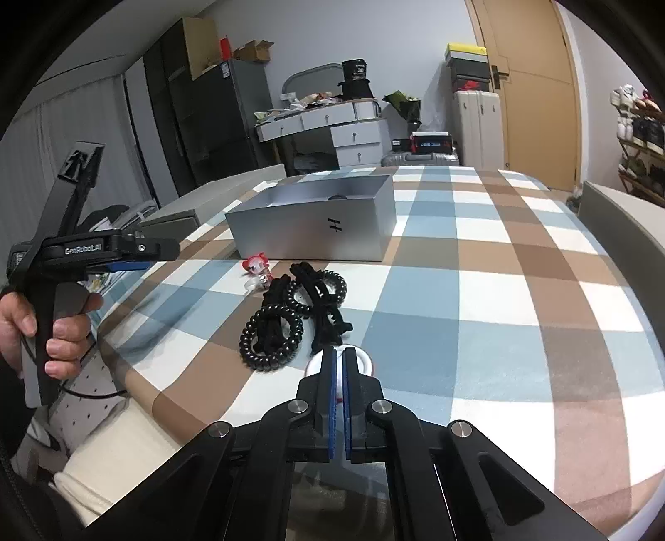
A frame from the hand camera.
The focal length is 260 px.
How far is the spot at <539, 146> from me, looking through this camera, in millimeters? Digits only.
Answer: 1385
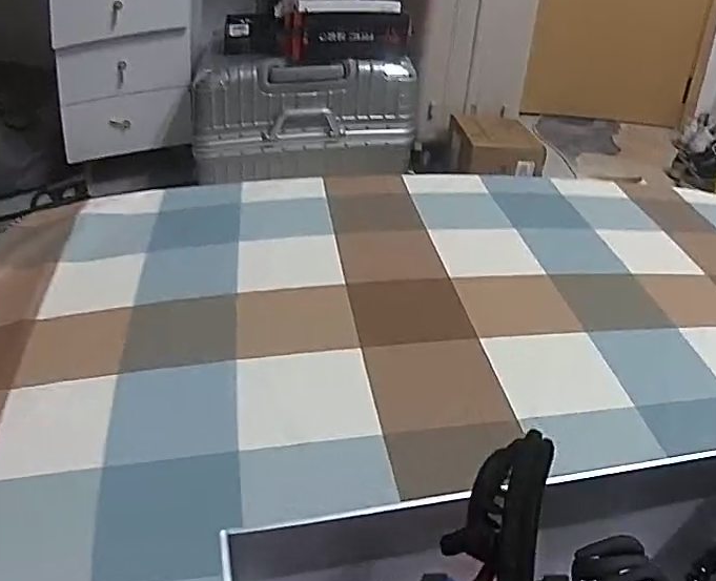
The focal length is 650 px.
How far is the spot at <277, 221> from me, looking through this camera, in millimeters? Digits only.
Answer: 456
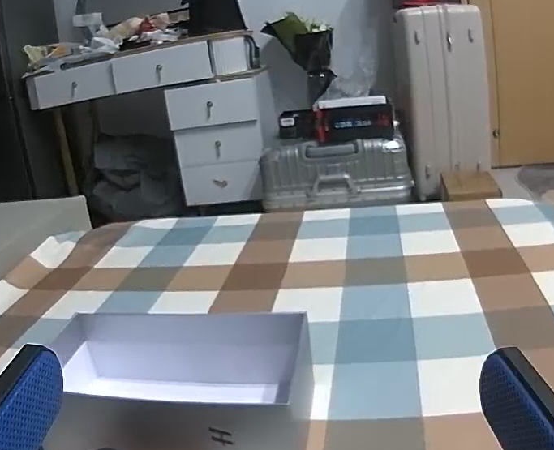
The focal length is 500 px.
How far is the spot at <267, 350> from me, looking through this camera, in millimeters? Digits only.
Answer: 348
